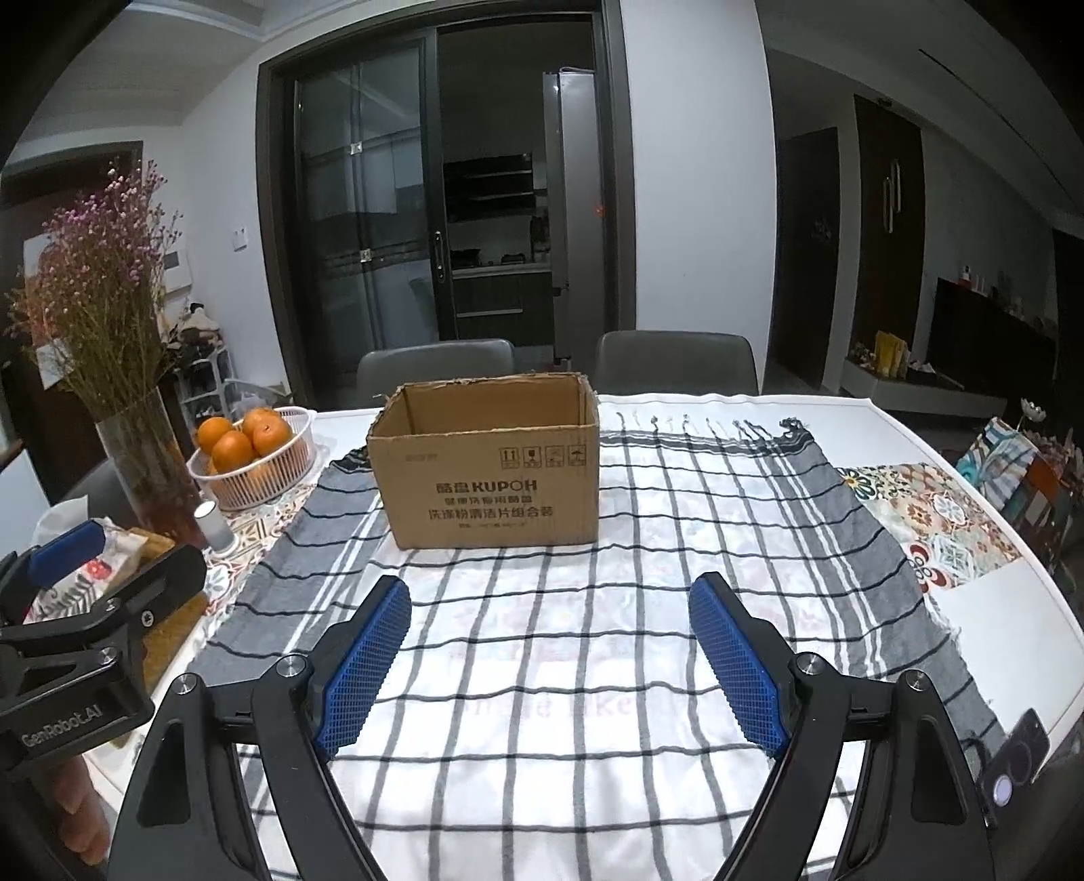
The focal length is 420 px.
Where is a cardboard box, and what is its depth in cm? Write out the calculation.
Location: (475, 463)
Edges: (373, 465), (597, 457)
Apparent size = √((597 - 373)² + (465 - 457)²) = 224 px
Real size ≈ 22.7 cm
Distance from the camera = focal length × real size / apparent size = 420 × 22.7 / 224 = 42.6 cm
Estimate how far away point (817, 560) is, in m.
0.405
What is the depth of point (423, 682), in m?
0.319
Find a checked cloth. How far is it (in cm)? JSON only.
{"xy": [551, 726], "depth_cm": 28.2}
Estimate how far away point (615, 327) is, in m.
1.619
